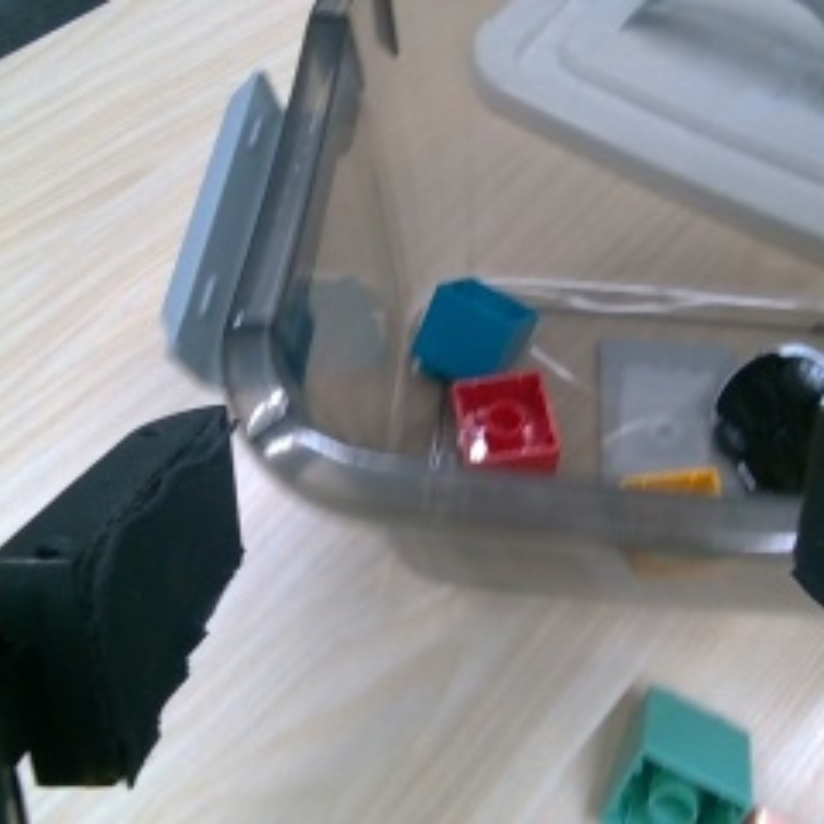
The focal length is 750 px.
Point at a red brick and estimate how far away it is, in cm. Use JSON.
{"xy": [509, 420], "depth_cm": 25.7}
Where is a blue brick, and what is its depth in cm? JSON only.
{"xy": [475, 327], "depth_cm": 26.2}
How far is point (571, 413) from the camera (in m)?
0.281
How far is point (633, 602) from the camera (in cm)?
25.0
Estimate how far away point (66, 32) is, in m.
0.382
